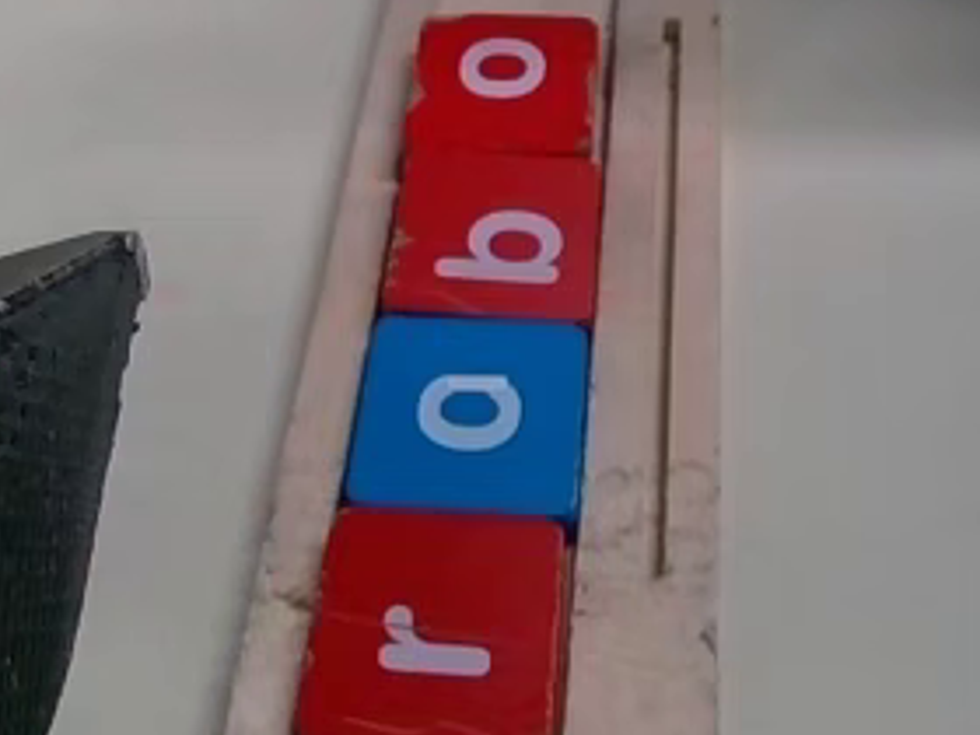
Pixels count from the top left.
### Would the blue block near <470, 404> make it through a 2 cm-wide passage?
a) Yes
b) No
b) No

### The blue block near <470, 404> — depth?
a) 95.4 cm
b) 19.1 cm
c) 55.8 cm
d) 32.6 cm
b) 19.1 cm

